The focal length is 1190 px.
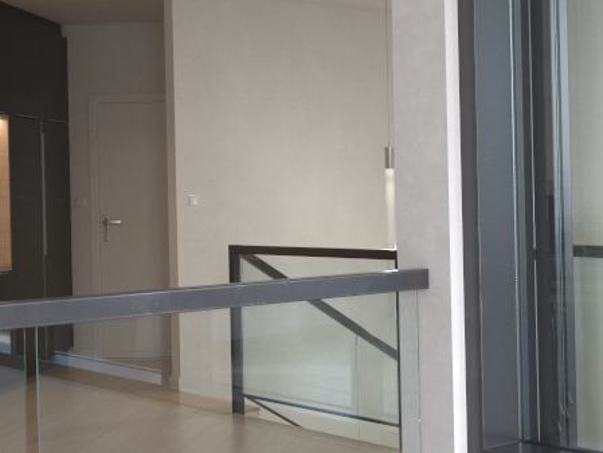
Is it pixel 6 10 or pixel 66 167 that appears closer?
pixel 6 10

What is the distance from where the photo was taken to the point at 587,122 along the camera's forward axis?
109 inches

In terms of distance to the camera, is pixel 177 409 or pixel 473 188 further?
pixel 473 188

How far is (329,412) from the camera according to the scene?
2.82m

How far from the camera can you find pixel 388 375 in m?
2.93

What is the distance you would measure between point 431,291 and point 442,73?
0.54m

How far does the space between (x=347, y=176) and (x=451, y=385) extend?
19.9 feet

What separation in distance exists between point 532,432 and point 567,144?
0.72 metres

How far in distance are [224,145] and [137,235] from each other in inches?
70.4

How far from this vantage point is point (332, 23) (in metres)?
8.86

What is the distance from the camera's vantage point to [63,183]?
9.72 m

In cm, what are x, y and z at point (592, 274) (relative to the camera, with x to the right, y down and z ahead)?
(69, 12, 276)

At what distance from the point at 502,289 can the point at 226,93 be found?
5586 millimetres

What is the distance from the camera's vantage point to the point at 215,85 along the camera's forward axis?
828cm

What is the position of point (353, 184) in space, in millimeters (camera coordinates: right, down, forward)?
(396, -314, 8986)

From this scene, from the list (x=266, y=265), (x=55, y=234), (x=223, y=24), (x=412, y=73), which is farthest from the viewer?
(x=55, y=234)

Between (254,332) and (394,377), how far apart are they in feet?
1.42

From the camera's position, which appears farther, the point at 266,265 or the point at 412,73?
the point at 266,265

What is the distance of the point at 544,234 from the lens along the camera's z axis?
113 inches

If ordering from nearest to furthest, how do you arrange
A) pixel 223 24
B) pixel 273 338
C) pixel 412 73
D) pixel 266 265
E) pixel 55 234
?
pixel 273 338 < pixel 412 73 < pixel 266 265 < pixel 223 24 < pixel 55 234

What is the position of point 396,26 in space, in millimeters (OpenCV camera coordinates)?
(244, -514, 3043)

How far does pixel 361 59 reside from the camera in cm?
903

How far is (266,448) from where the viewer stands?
8.93ft
